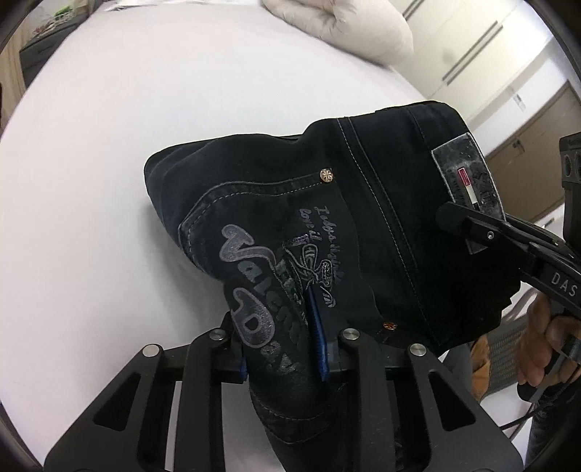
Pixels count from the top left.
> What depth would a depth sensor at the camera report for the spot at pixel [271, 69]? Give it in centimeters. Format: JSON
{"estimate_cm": 36.1}
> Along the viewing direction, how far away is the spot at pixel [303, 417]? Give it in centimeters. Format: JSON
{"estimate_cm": 8.1}
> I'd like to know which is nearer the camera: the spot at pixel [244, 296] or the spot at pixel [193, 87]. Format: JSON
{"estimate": "spot at pixel [244, 296]"}
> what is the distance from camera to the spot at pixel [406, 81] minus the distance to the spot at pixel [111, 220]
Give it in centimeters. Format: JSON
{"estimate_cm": 82.6}
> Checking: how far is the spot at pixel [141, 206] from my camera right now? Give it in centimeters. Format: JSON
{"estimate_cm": 17.1}
